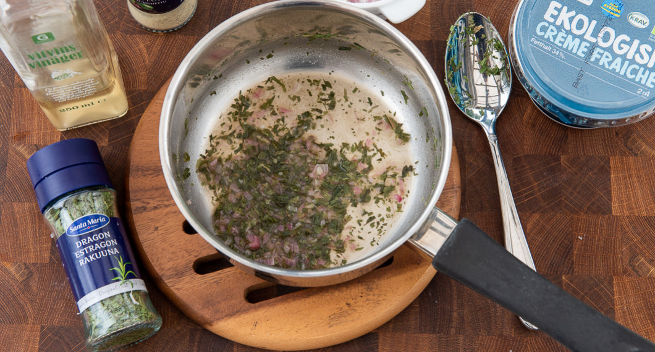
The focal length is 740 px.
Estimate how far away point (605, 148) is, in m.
0.440
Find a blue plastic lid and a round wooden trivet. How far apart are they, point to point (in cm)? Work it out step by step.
Blue plastic lid: at (66, 169), depth ≈ 38.5 cm
Round wooden trivet: at (247, 292), depth ≈ 41.0 cm
Offset in the image plane ≈ 11.4 cm
Depth offset = 41.0 - 38.5 = 2.5 cm
Straight-line distance = sqrt(offset in the image plane^2 + depth offset^2) = sqrt(11.4^2 + 2.5^2) = 11.7 cm
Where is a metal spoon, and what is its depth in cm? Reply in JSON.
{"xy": [484, 107], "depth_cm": 43.3}
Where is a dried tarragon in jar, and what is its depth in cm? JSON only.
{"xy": [92, 244], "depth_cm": 38.6}
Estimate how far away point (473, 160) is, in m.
0.433
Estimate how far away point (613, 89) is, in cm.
43.0
